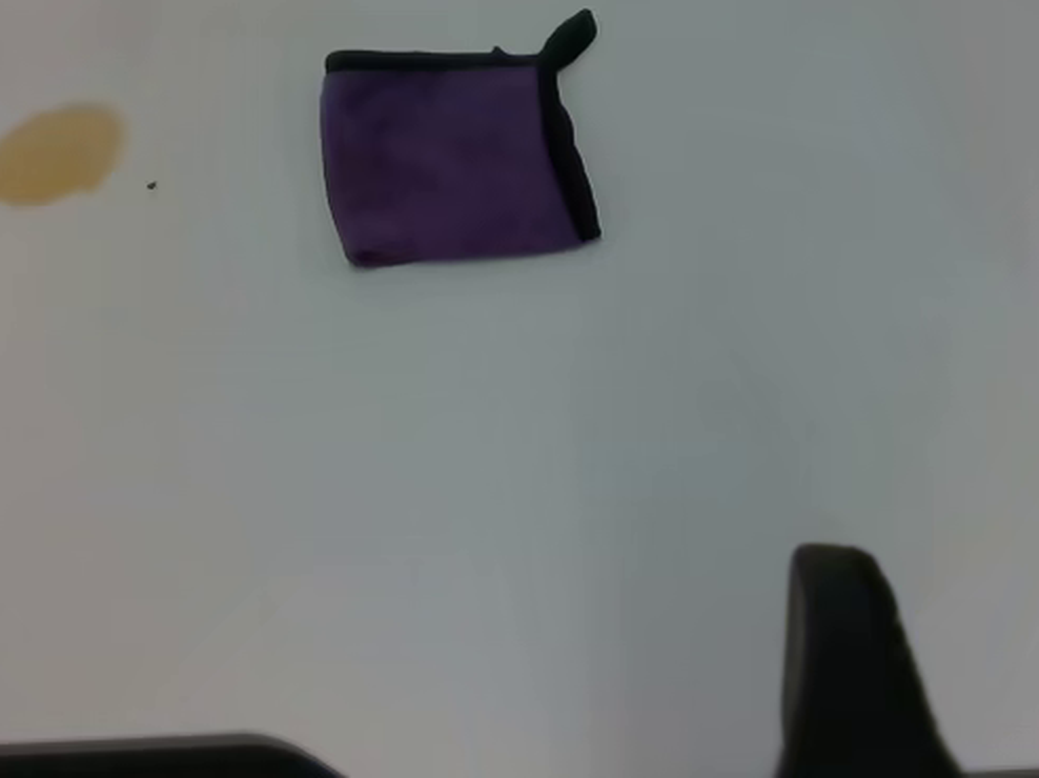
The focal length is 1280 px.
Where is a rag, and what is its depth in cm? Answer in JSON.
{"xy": [453, 167], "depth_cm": 57.8}
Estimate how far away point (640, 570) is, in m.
0.487
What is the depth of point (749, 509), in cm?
49.9
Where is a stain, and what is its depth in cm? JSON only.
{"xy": [47, 152], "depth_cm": 59.4}
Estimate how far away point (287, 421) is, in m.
0.521
